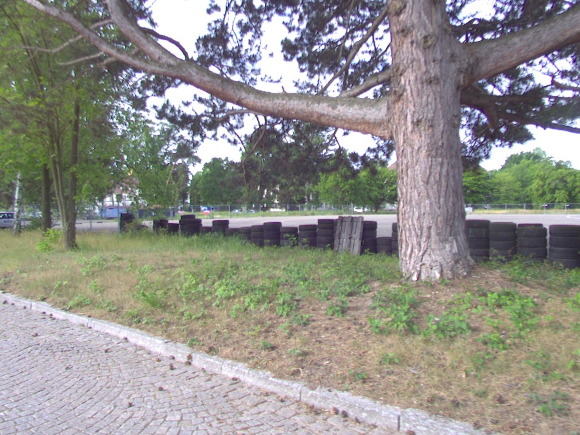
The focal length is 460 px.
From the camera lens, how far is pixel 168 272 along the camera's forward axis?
29.3 ft

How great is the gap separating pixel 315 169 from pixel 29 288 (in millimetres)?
7574

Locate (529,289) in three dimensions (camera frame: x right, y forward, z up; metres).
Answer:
(2.75, 5.33, -0.80)

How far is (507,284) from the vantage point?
17.8 feet

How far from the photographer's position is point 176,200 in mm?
18148

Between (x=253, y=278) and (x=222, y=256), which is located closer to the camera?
(x=253, y=278)

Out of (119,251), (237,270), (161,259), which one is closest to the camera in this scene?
(237,270)

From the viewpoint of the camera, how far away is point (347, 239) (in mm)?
13342

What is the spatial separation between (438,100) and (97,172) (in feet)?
38.6

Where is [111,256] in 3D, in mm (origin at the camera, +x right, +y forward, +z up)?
(-4646, 12007, -971)

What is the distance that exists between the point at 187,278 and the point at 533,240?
769cm

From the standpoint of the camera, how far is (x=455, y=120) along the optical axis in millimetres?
5964

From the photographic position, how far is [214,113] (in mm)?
12930

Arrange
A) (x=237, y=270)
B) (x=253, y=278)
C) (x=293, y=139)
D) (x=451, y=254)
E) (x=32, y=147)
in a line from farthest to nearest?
(x=32, y=147) → (x=293, y=139) → (x=237, y=270) → (x=253, y=278) → (x=451, y=254)

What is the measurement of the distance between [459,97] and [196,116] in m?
9.09

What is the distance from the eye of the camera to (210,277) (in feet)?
28.1

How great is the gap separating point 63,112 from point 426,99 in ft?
35.5

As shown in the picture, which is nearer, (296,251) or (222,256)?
(222,256)

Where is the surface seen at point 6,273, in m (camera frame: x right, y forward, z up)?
(-6.13, 10.00, -1.17)

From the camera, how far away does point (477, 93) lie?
704 centimetres

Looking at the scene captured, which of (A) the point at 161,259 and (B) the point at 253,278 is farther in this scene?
(A) the point at 161,259

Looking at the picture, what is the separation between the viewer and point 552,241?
10367 millimetres

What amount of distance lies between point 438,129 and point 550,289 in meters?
2.27
